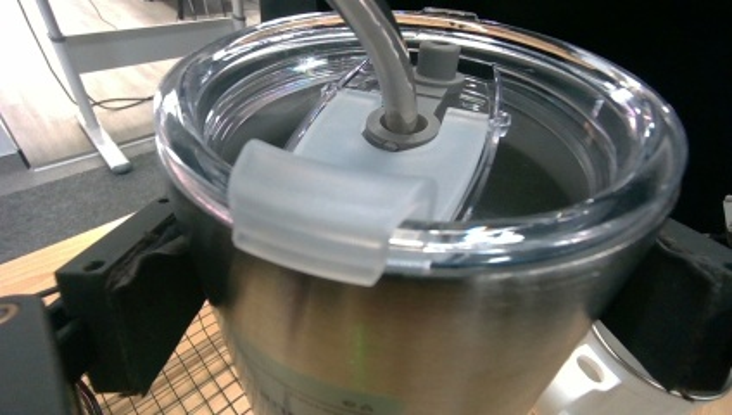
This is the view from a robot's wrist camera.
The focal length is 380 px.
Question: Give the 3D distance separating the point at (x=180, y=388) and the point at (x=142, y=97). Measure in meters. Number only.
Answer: 2.03

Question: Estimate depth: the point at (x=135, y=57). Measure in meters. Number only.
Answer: 1.61

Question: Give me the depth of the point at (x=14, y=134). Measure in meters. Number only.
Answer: 1.54

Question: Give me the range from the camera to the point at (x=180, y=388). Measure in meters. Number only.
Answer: 0.28

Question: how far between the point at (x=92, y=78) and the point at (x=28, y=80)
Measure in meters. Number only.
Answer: 0.27

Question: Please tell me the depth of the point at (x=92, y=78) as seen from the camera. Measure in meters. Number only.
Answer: 1.99

